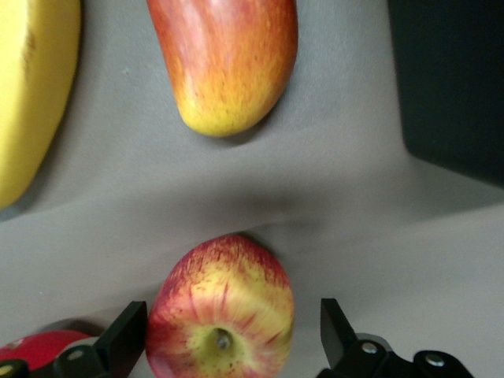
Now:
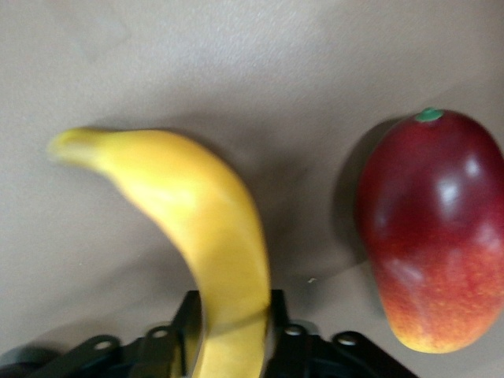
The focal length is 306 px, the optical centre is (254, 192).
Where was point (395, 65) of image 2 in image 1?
out of view
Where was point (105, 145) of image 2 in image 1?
out of view
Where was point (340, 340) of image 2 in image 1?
on the gripper
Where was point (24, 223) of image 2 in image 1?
out of view
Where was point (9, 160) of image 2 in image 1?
out of view
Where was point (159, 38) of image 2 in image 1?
out of view
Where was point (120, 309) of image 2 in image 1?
out of view
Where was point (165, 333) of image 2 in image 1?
on the gripper
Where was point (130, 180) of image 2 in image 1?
out of view
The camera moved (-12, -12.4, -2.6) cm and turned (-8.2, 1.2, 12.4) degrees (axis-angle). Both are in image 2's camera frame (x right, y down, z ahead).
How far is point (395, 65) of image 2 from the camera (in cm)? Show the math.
Match in image 1: out of view, so can't triangulate
Depth by eye ≈ 13.8 cm
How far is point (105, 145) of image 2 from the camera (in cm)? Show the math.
Match in image 1: out of view, so can't triangulate
Depth by eye ≈ 12.4 cm
